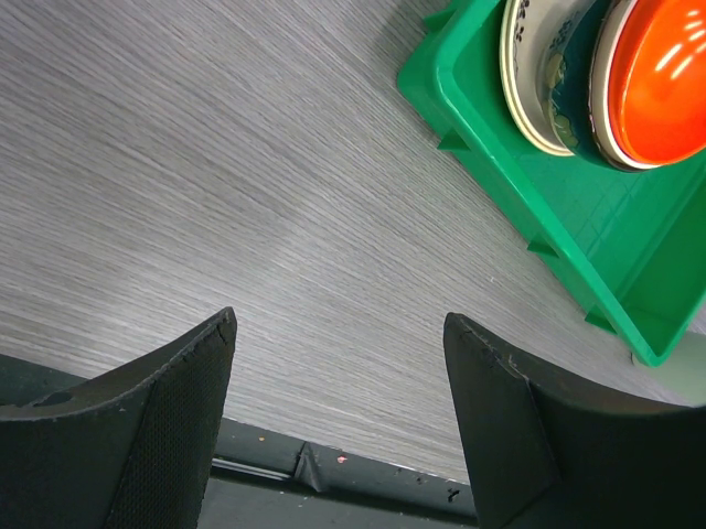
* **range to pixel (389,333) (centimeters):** 32
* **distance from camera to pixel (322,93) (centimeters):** 25
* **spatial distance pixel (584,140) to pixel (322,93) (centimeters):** 16
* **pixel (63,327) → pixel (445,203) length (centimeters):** 24
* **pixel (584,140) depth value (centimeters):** 26
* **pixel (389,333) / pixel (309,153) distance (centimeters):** 14
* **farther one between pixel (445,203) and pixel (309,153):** pixel (445,203)
